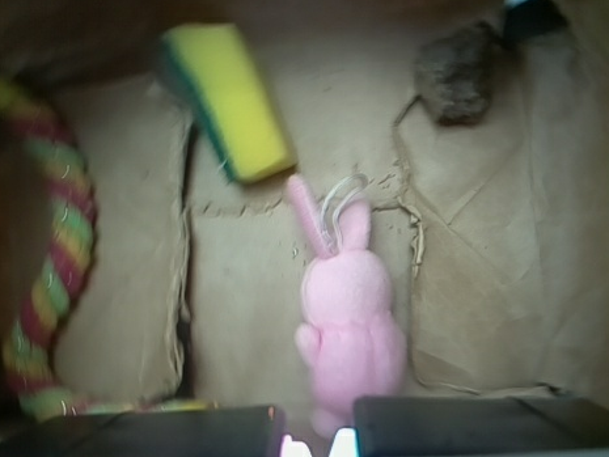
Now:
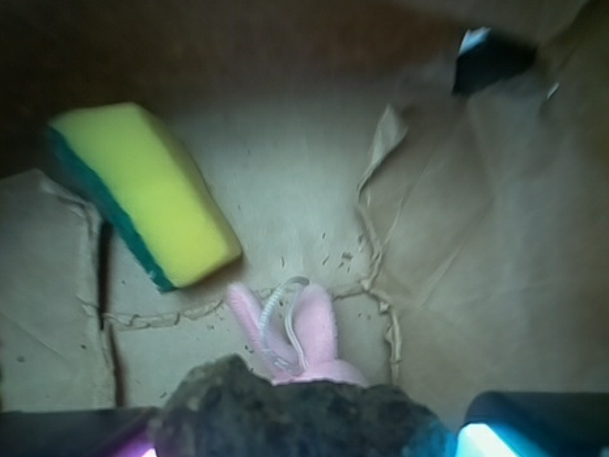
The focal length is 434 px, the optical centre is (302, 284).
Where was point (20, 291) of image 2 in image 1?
[121, 174]
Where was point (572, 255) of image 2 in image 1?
[582, 193]
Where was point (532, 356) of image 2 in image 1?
[535, 280]
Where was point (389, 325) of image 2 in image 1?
[415, 235]
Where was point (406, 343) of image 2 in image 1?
[428, 252]
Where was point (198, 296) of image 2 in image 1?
[261, 193]
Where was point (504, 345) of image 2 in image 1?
[512, 267]
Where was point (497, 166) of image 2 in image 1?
[528, 111]
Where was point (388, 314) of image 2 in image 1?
[416, 227]
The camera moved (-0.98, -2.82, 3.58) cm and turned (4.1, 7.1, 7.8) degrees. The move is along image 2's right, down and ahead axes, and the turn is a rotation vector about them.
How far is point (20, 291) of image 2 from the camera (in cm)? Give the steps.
Same point in image 1: (121, 174)
Lens distortion: too large to triangulate
Depth ~ 16.4 cm
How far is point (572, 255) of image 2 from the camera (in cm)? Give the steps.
Same point in image 1: (582, 193)
Lens distortion: too large to triangulate
Depth ~ 15.1 cm
